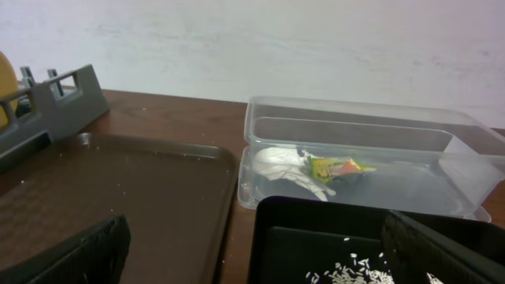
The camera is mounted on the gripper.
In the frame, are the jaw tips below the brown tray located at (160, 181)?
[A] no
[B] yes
B

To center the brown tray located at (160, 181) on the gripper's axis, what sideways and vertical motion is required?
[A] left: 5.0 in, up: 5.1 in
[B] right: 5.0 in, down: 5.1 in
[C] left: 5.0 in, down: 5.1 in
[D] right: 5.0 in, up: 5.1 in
C

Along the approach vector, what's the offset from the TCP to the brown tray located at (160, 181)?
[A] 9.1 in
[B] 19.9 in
A

